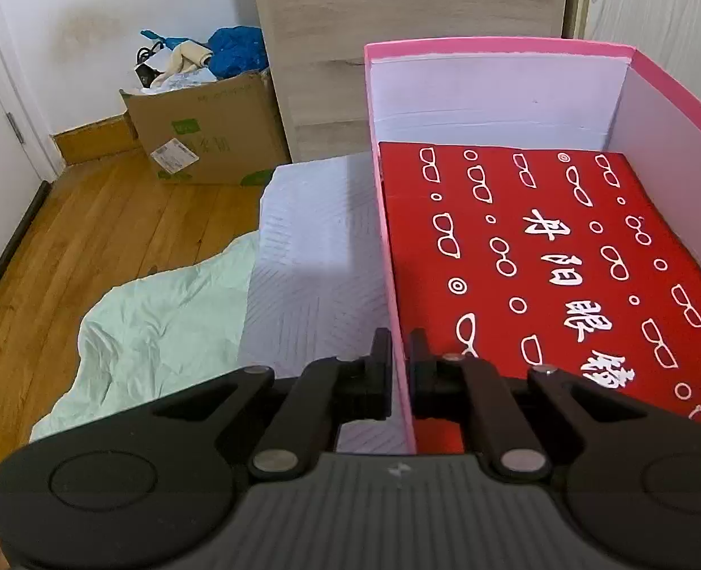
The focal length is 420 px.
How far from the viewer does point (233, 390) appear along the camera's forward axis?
86 millimetres

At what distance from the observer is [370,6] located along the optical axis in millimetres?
503

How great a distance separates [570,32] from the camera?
0.495 m

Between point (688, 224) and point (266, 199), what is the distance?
0.312 metres

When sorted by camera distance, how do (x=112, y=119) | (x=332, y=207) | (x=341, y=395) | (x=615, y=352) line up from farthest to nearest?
(x=112, y=119), (x=332, y=207), (x=615, y=352), (x=341, y=395)

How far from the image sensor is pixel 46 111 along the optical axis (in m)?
0.976

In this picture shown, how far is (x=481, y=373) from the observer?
92mm

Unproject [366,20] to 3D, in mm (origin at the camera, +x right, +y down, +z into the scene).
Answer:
(15, -374, 520)

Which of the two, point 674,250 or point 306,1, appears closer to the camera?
point 674,250

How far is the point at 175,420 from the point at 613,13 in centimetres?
69.5

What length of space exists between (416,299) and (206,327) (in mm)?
529

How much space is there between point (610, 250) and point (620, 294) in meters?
0.034

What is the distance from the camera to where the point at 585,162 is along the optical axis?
0.274 m

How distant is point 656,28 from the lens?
0.439m

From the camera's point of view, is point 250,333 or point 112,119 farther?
point 112,119

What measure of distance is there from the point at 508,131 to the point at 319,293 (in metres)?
0.183

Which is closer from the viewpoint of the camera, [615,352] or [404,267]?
[615,352]

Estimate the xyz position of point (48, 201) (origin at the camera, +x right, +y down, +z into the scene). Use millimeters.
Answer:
(-922, -216, 1025)

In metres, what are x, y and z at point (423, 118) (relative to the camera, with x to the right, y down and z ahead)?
(0.051, -0.120, 0.285)

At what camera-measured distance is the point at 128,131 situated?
104.9 centimetres

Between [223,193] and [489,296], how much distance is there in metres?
0.797

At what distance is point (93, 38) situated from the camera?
82.8cm

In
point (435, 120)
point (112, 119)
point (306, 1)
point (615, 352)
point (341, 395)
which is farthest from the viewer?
point (112, 119)
